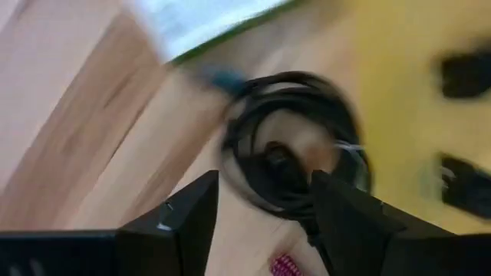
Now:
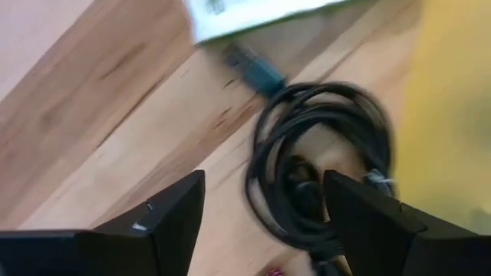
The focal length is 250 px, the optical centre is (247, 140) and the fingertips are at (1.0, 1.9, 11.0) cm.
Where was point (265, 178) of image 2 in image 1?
[238, 152]
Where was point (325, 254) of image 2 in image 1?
[316, 221]
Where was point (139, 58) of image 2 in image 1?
[129, 86]
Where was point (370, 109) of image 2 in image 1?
[324, 87]
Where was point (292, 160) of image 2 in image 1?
[268, 146]
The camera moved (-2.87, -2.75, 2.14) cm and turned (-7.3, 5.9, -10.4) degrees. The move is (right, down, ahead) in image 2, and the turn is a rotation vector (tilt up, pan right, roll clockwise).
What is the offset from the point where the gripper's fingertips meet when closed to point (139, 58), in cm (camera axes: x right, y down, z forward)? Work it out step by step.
Same point in image 1: (129, 86)
Lens distortion: small
With the camera's turn undone = (129, 86) rotated by (7.3, -5.9, 10.4) degrees = (106, 22)
Parallax in y = 22 - 58 = -36 px
Pixels from centre = 22 - 140 = -118 px
Depth = (focal length × move down - pixels from centre × move ahead) / parallax = (250 × (-2.75) - (-118) × 2.14) / (-36) = (-687.5 - (-252.52)) / (-36) = -434.98 / (-36) = 12.1 cm
Right of the camera = (x - centre x) × depth / focal length = (139 - 247) × 12.1 / 250 = -5.2 cm
Down from the camera = (y - centre y) × depth / focal length = (58 - 140) × 12.1 / 250 = -4.0 cm
Offset = (right, down, depth) - fingertips = (-5.2, -4.0, 12.1) - (1.0, 1.9, 11.0) = (-6.2, -5.9, 1.1) cm
Between the fingers? no
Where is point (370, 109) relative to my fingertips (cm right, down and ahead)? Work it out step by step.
Same point in image 1: (324, 87)
Lens distortion: small
With the camera's turn undone = (324, 87) rotated by (7.3, -5.9, 10.4) degrees = (310, 68)
Parallax in x = 310 - 370 = -60 px
Pixels from centre = 310 - 247 = 63 px
Depth = (focal length × move right - pixels from centre × move ahead) / parallax = (250 × (-2.87) - 63 × 2.14) / (-60) = (-717.5 - 134.82) / (-60) = -852.32 / (-60) = 14.2 cm
Right of the camera = (x - centre x) × depth / focal length = (370 - 247) × 14.2 / 250 = 7.0 cm
Down from the camera = (y - centre y) × depth / focal length = (109 - 140) × 14.2 / 250 = -1.8 cm
Offset = (right, down, depth) - fingertips = (7.0, -1.8, 14.2) - (1.0, 1.9, 11.0) = (6.0, -3.7, 3.2) cm
Between the fingers? no
